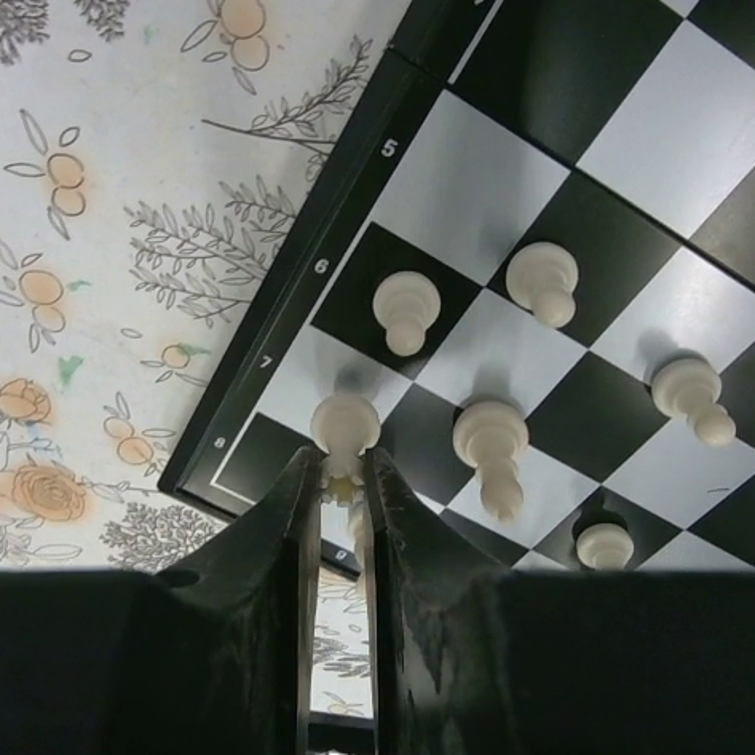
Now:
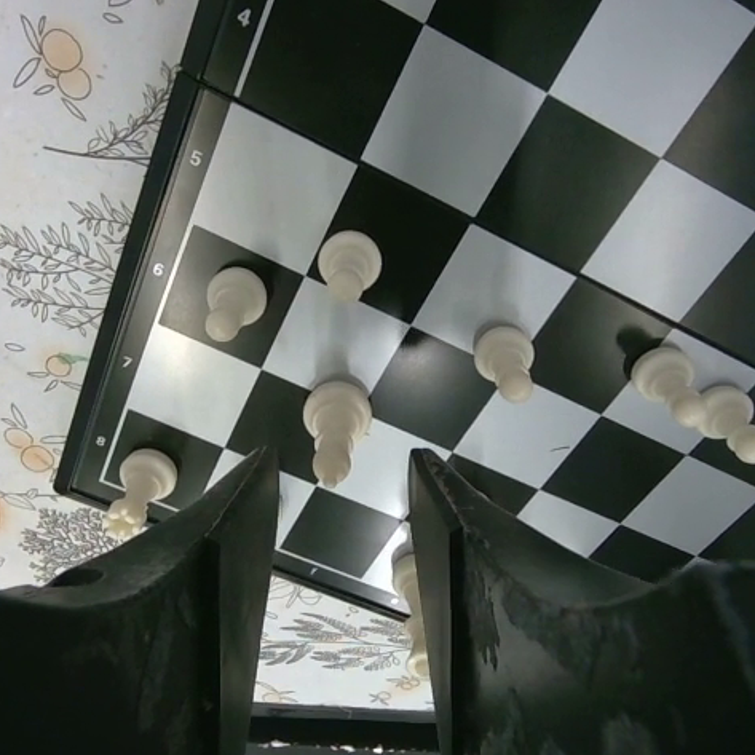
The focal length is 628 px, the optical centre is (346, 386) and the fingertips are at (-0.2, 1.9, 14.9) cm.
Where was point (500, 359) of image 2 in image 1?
[691, 396]
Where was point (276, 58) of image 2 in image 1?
[505, 44]
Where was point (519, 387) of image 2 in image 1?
[718, 429]
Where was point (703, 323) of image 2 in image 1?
out of view
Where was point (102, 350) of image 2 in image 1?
[240, 347]
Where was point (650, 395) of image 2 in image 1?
out of view
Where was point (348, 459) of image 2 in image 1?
[520, 491]
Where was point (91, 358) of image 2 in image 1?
[224, 354]
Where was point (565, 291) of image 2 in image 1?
out of view
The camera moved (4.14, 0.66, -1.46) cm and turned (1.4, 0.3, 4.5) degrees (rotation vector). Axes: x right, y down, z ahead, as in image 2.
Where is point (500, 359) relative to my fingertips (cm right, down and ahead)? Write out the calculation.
In image 1: (691, 396)
Lens distortion: small
Without the rotation = (691, 396) rotated by (-1.4, -0.3, -4.5) degrees = (687, 384)
Shift in x = 687 - 500 = 187 px
Pixels from centre = 687 - 346 = 341 px
Depth = (focal length * move right - pixels from centre * move ahead) / shift = (628 * 4.14 - 341 * (-1.46)) / 187 = (2599.92 - (-497.86)) / 187 = 3097.78 / 187 = 16.6 cm
Right of the camera = (x - centre x) * depth / focal length = (500 - 346) * 16.6 / 628 = 4.1 cm
Down from the camera = (y - centre y) * depth / focal length = (359 - 386) * 16.6 / 628 = -0.7 cm
Offset = (right, down, depth) - fingertips = (4.1, -0.7, 16.6) - (-0.2, 1.9, 14.9) = (4.3, -2.6, 1.7) cm
Between the fingers? no
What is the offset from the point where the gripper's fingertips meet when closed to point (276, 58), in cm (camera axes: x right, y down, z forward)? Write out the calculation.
In image 1: (505, 44)
Lens distortion: small
Without the rotation = (505, 44) rotated by (-1.4, -0.3, -4.5) degrees = (473, 53)
Shift in x = 473 - 276 = 197 px
Pixels from centre = 473 - 346 = 127 px
Depth = (focal length * move right - pixels from centre * move ahead) / shift = (628 * 4.14 - 127 * (-1.46)) / 197 = (2599.92 - (-185.42)) / 197 = 2785.34 / 197 = 14.1 cm
Right of the camera = (x - centre x) * depth / focal length = (276 - 346) * 14.1 / 628 = -1.6 cm
Down from the camera = (y - centre y) * depth / focal length = (58 - 386) * 14.1 / 628 = -7.4 cm
Offset = (right, down, depth) - fingertips = (-1.6, -7.4, 14.1) - (-0.2, 1.9, 14.9) = (-1.4, -9.3, -0.8) cm
Between the fingers? no
